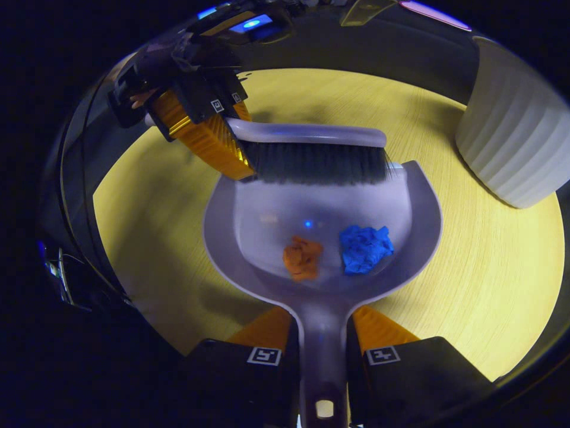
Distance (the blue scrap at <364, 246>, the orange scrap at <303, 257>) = 1.9 inches.
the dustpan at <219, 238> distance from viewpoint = 6.0 inches.
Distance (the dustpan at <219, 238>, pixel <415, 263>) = 5.9 inches.
